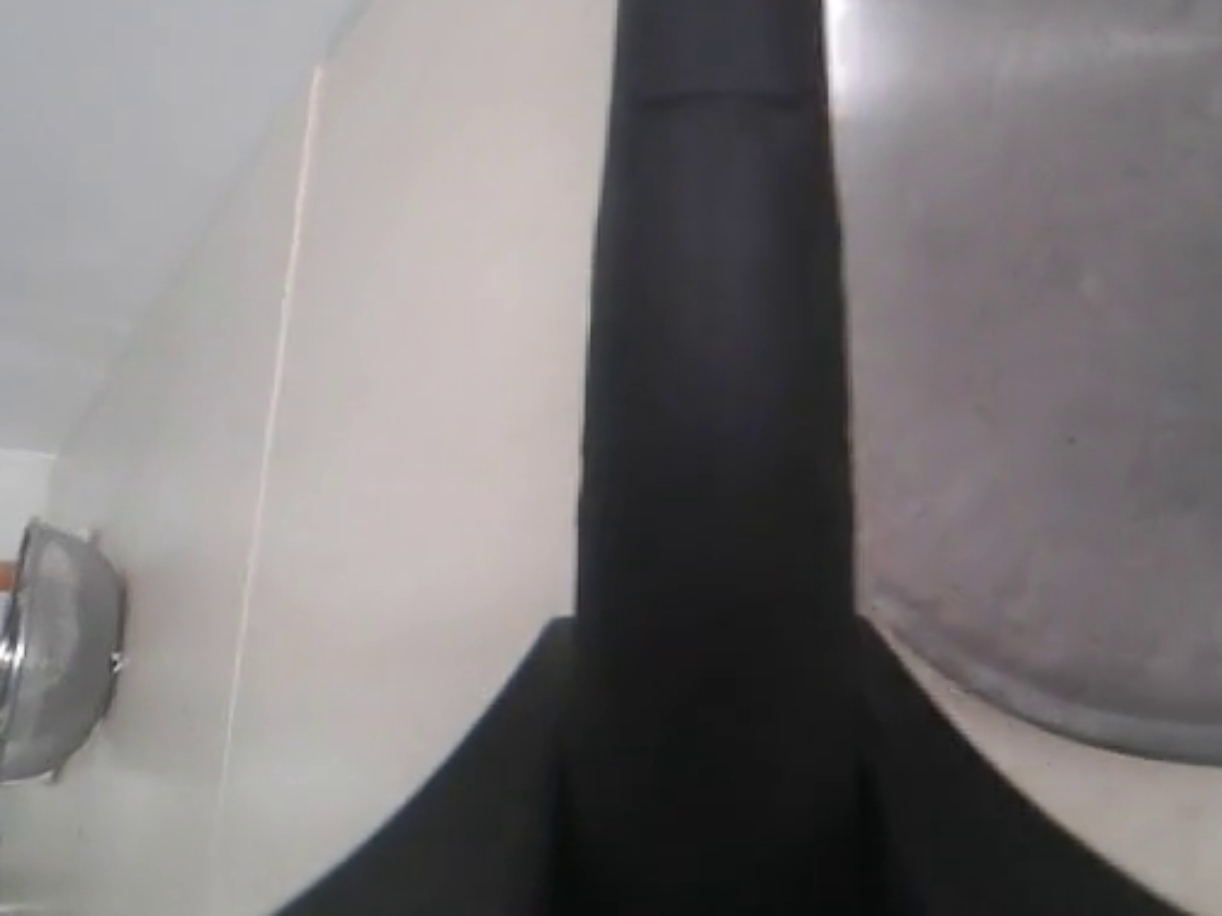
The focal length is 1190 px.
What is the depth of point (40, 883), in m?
1.07
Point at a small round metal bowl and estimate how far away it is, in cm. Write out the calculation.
Position in the image: (61, 635)
Edges: (32, 778), (84, 541)
Apparent size = sqrt((84 - 32)**2 + (778 - 541)**2) = 243 px
Real size ~ 18.4 cm
Distance from the camera = focal length * real size / apparent size = 1190 * 18.4 / 243 = 90.1 cm
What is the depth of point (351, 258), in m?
0.58
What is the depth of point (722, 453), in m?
0.08
